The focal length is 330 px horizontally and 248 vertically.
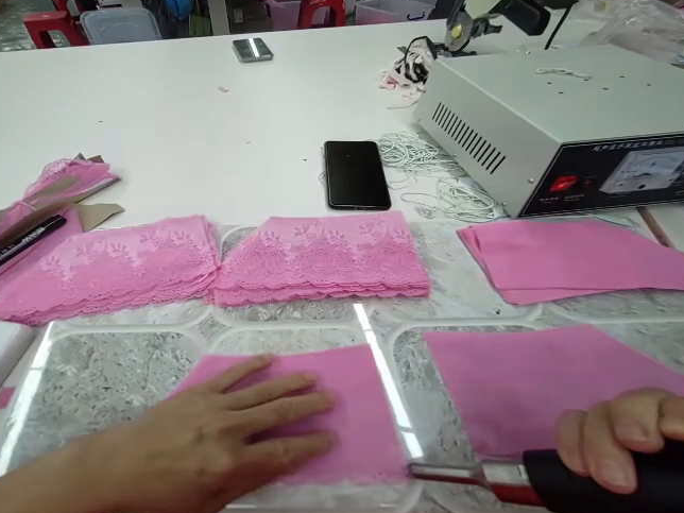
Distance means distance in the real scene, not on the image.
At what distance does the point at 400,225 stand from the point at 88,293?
0.32 metres

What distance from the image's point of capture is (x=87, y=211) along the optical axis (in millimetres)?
356

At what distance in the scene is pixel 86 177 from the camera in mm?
360

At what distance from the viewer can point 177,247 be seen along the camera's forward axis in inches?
12.30

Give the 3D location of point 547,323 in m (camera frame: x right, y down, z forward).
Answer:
(0.176, 0.075, 0.358)

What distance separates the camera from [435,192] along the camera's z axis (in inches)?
18.41

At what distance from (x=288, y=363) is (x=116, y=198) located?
0.38 meters

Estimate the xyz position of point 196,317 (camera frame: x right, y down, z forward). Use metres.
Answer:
(-0.133, 0.075, 0.298)

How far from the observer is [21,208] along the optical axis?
316 mm

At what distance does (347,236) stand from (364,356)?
144 mm

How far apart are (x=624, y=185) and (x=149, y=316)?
0.53 meters

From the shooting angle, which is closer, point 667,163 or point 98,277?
point 98,277

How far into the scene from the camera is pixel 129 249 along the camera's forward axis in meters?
0.30

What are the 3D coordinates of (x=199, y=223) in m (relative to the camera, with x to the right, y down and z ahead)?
(-0.153, -0.047, 0.337)

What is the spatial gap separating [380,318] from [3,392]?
32.9 cm

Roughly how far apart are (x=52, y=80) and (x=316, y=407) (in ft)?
4.74

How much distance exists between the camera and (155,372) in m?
0.27

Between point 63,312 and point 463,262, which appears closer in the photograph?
point 63,312

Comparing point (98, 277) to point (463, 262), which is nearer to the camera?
point (98, 277)

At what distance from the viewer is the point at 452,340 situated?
33.0 cm

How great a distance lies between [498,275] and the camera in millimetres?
373
